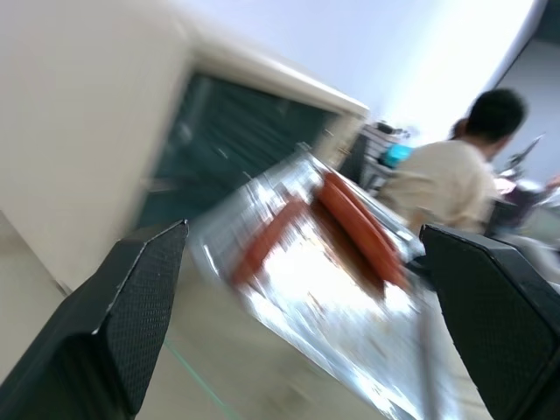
Q: Depth estimate for the point at (x=455, y=250), please.
A: 3.4 in
Q: Which of the point at (x=148, y=325) and the point at (x=0, y=226) is at the greater distance from the camera?
A: The point at (x=0, y=226)
Q: Give the depth of the point at (x=495, y=278) relative to the camera.
A: 2.8 in
Q: does the point at (x=517, y=323) exceed 2 in in distance from the camera
Write 1 for yes and 0 for no.
A: 1
